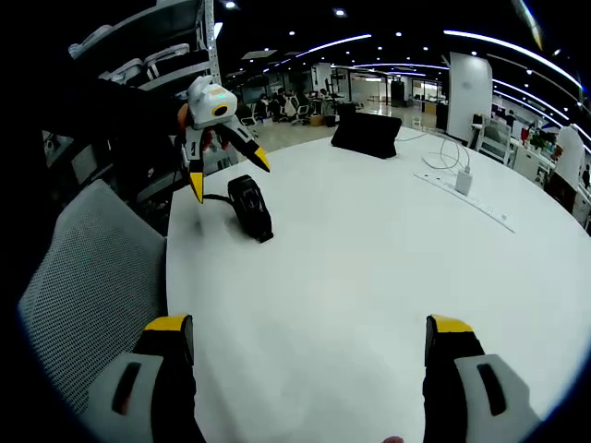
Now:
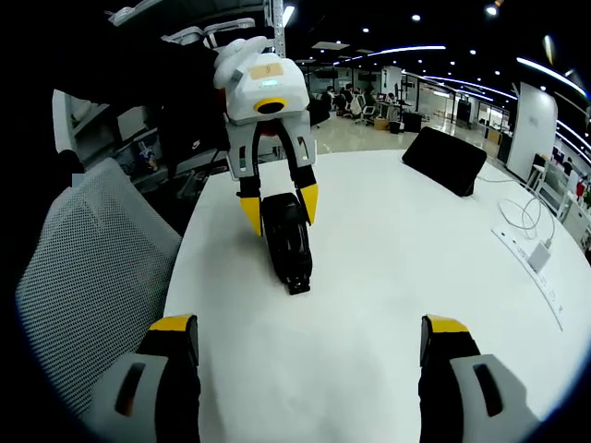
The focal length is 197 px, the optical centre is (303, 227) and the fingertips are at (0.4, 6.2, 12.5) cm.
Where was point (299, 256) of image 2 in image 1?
[260, 213]
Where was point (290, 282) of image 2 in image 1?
[256, 236]
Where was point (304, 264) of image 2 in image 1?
[265, 218]
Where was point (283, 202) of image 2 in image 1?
[242, 180]
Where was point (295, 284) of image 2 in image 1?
[261, 234]
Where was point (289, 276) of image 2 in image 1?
[255, 232]
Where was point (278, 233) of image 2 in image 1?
[243, 199]
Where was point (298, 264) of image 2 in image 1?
[261, 219]
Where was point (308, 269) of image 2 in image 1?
[269, 222]
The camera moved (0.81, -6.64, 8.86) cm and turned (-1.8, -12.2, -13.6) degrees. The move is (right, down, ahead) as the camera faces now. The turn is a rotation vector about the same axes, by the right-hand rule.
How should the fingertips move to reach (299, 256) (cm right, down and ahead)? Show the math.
Same point in image 1: (260, 213)
Lens distortion: small
With the camera's turn undone = (260, 213) rotated by (1.8, 12.2, 13.6) degrees = (307, 203)
Disparity in y = 203 - 256 = -53 px
Pixels from centre = 203 - 227 = -24 px
Depth = (focal length * move down - pixels from centre * move ahead) / disparity = (197 * (-6.64) - (-24) * 8.86) / (-53) = (-1308.08 - (-212.64)) / (-53) = -1095.44 / (-53) = 20.7 cm
Right of the camera = (x - centre x) * depth / focal length = (299 - 303) * 20.7 / 197 = -0.4 cm
Down from the camera = (y - centre y) * depth / focal length = (256 - 227) * 20.7 / 197 = 3.0 cm
Offset = (right, down, depth) - fingertips = (-0.4, 3.0, 20.7) - (0.4, 6.2, 12.5) = (-0.8, -3.2, 8.2) cm
Would the fingertips close on that exact spot? no
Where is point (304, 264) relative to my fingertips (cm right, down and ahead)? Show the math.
Same point in image 1: (265, 218)
Lens distortion: small
With the camera's turn undone = (265, 218) rotated by (1.8, 12.2, 13.6) degrees = (311, 208)
Disparity in y = 208 - 264 = -56 px
Pixels from centre = 208 - 227 = -19 px
Depth = (focal length * move down - pixels from centre * move ahead) / disparity = (197 * (-6.64) - (-19) * 8.86) / (-56) = (-1308.08 - (-168.34)) / (-56) = -1139.74 / (-56) = 20.4 cm
Right of the camera = (x - centre x) * depth / focal length = (304 - 303) * 20.4 / 197 = 0.1 cm
Down from the camera = (y - centre y) * depth / focal length = (264 - 227) * 20.4 / 197 = 3.8 cm
Offset = (right, down, depth) - fingertips = (0.1, 3.8, 20.4) - (0.4, 6.2, 12.5) = (-0.3, -2.4, 7.9) cm
Would the fingertips close on that exact spot? no
